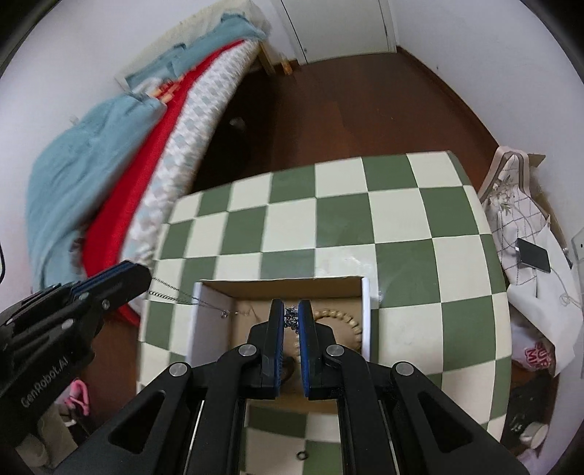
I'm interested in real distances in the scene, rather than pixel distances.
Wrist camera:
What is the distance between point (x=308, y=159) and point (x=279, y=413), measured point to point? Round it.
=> approx 98 centimetres
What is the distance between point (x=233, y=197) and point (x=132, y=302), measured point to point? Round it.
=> approx 32 centimetres
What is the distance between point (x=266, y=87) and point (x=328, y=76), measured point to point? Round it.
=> approx 53 centimetres
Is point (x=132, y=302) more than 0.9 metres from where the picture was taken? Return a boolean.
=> false
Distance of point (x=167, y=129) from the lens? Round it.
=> I'd estimate 58 centimetres.
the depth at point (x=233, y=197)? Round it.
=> 38 centimetres from the camera.
